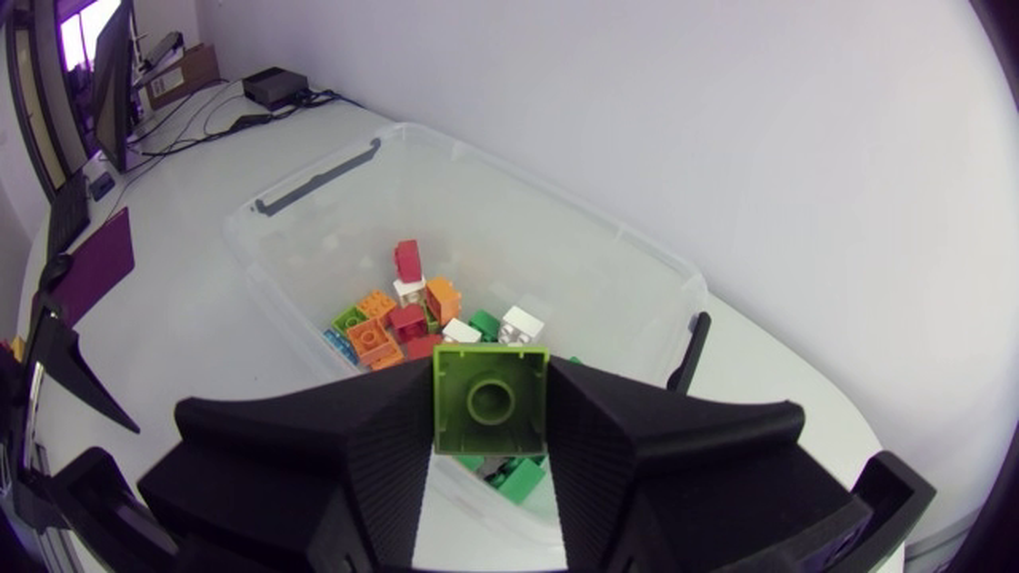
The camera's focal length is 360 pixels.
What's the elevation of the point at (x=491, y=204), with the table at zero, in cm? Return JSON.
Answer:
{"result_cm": 14.3}
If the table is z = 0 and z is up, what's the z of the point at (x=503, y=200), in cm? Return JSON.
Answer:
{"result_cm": 15.2}
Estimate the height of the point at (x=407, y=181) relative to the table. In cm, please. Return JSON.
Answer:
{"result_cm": 12.7}
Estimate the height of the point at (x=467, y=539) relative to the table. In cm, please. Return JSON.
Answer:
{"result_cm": 0.0}
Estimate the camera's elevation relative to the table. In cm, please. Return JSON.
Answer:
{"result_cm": 31.8}
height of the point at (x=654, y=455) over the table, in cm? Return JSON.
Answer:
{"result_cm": 27.6}
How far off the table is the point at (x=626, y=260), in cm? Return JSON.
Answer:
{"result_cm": 15.9}
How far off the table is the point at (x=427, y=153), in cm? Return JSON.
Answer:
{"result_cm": 16.2}
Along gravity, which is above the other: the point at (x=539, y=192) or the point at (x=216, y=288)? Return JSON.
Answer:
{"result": "point at (x=539, y=192)"}
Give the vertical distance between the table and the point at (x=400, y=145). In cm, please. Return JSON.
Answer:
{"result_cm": 16.2}
